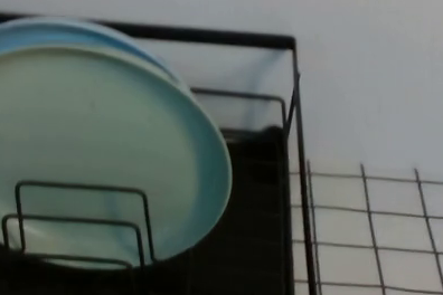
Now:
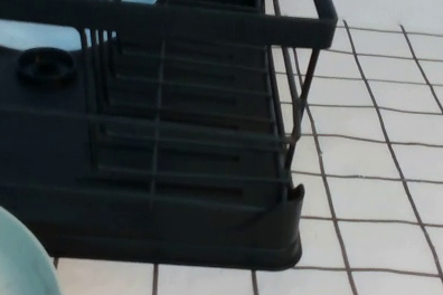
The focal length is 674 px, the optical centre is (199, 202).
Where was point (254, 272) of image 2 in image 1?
out of view
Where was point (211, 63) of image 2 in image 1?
[233, 242]
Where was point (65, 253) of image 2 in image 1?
out of view
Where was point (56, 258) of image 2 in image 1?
out of view
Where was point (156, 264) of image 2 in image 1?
out of view
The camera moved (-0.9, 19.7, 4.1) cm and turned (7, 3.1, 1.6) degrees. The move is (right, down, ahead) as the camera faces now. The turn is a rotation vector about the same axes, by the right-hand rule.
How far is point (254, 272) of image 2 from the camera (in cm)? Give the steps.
Match in image 1: out of view, so can't triangulate
Estimated depth ~ 35.2 cm
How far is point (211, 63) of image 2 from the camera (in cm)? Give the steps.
Match in image 1: (233, 242)
Lens distortion: small
With the camera's turn undone = (233, 242) rotated by (-7, -3.1, -1.6) degrees = (199, 325)
Disparity in y = 325 - 63 = 262 px
Pixels from centre = 325 - 202 = 123 px
Depth = (focal length * move down - pixels from centre * move ahead) / disparity = (674 * 19.7 - 123 * 4.1) / 262 = (13277.8 - 504.3) / 262 = 12773.5 / 262 = 48.8 cm
